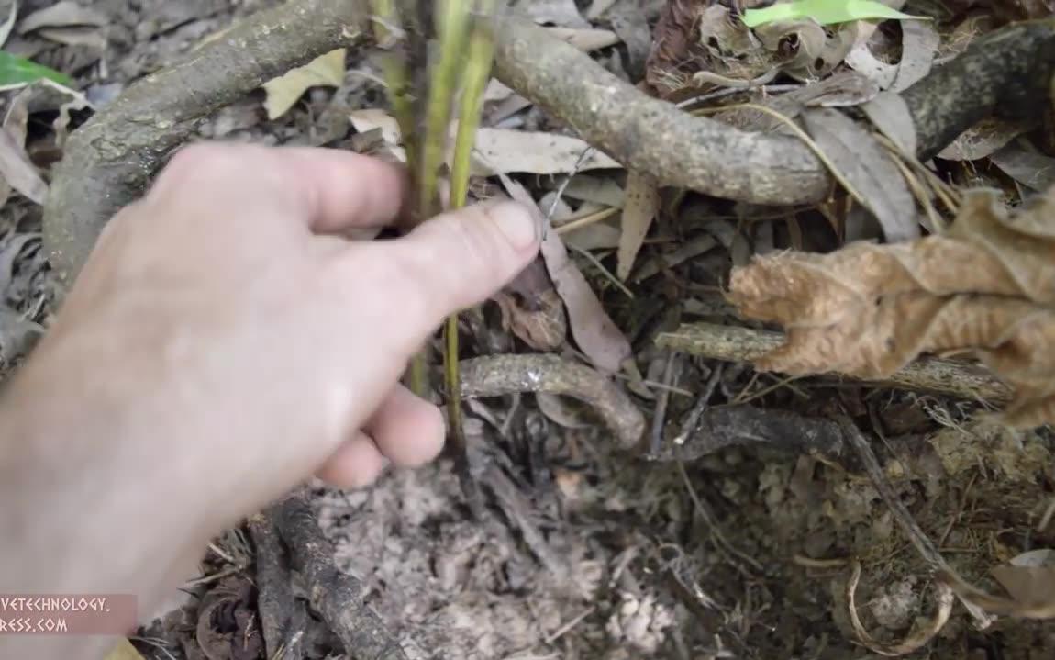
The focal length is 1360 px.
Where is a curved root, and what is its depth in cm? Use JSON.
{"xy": [556, 383], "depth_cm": 60.4}
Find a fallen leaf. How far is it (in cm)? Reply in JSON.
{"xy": [504, 147], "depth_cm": 63.5}
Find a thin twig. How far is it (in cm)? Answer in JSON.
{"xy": [905, 514], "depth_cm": 54.9}
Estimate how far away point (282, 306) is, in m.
0.45
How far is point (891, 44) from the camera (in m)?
0.58
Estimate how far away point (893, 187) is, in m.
0.49
